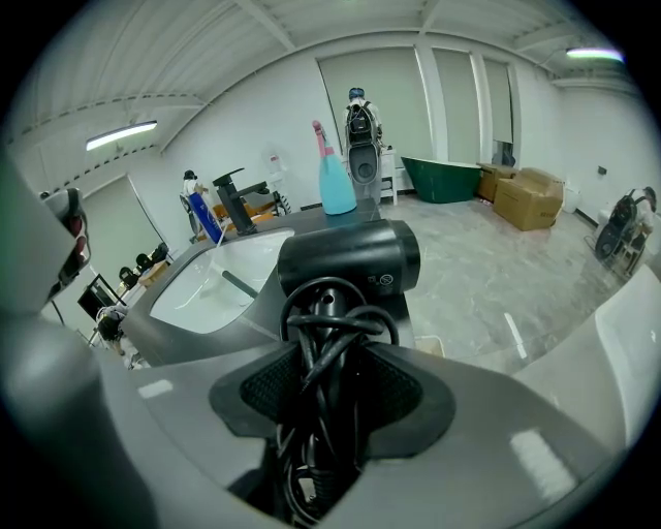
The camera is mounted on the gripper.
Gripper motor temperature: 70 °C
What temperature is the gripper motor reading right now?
The gripper motor is reading 70 °C.
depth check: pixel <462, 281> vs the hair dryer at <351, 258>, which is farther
Pixel <462, 281>
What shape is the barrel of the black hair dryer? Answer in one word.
Cylindrical
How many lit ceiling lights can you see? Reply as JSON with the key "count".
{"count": 2}
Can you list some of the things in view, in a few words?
Hair dryer, spray bottle, sink, faucet, green tub, cardboard boxes
